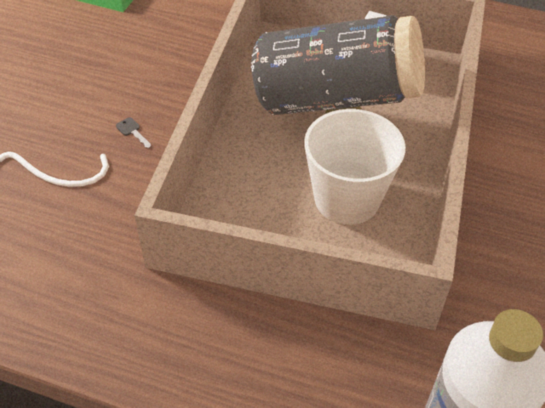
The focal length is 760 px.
Operator: For the key at x=132, y=129 and the bottle at x=493, y=365, which is farther from the camera? Answer in a sentence.
Robot: The more distant is the key.
Operator: How far back from the lens is the jar at x=339, y=65? Answer in a sentence.
Robot: The jar at x=339, y=65 sits about 694 mm away.
Operator: The cup at x=352, y=156 or the spot at x=13, y=14, farther from camera? Tell me briefly.
Robot: Looks like the spot at x=13, y=14.
Operator: So how far away from us is the spot at x=198, y=375 in this picture? Tell me briefly.
Robot: Roughly 618 mm from the viewpoint.
Operator: The spot at x=324, y=210 and the jar at x=339, y=65: distance? Tell me briefly.
Robot: Approximately 133 mm.
Operator: How far back from the lens is the spot at x=441, y=161? Tell me briefly.
Robot: Close to 767 mm.
Operator: Could you estimate how far the spot at x=324, y=210 is from the camera? Tell me briefly.
Robot: Roughly 710 mm.
Operator: Depth of the spot at x=25, y=160 from the viewer? Tell me briefly.
Robot: 761 mm, roughly.
